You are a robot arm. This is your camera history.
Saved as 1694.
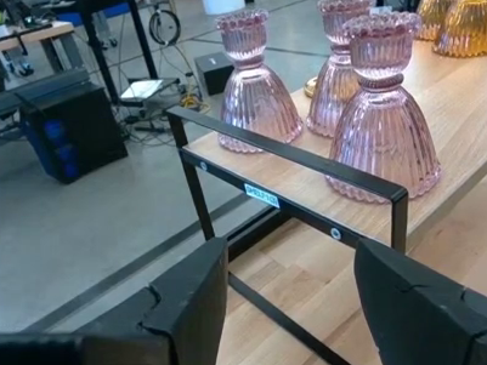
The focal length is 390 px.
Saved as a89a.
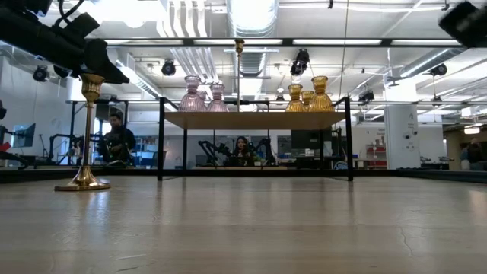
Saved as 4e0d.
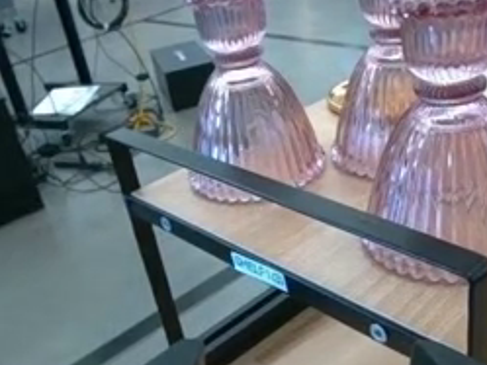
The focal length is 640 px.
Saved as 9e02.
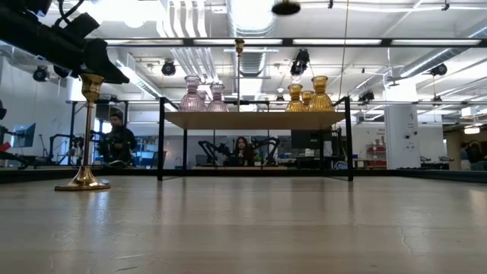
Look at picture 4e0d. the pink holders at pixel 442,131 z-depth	0.23 meters
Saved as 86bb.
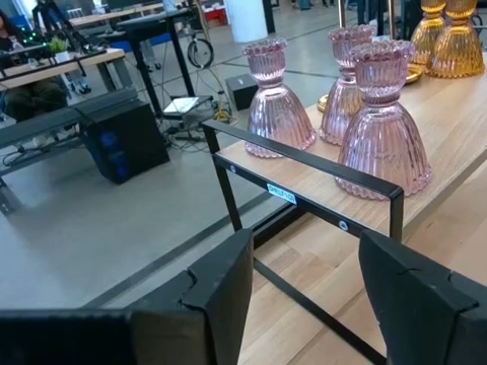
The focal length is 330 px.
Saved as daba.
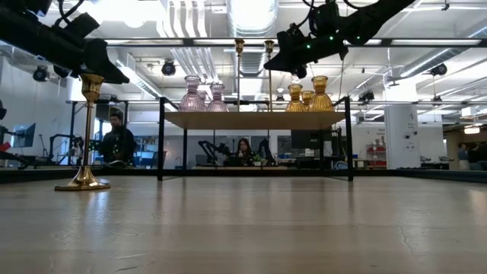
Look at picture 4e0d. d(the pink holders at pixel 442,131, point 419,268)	0.05 meters
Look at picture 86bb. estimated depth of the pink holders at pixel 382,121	0.22 meters
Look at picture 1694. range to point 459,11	0.38 meters
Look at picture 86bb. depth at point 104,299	1.60 meters
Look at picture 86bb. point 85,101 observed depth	2.40 meters
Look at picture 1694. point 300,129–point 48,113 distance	2.24 meters
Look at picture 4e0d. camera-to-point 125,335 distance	1.72 meters
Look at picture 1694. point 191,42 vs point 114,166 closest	point 114,166
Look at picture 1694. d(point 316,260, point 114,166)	2.20 meters
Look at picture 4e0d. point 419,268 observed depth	0.21 meters
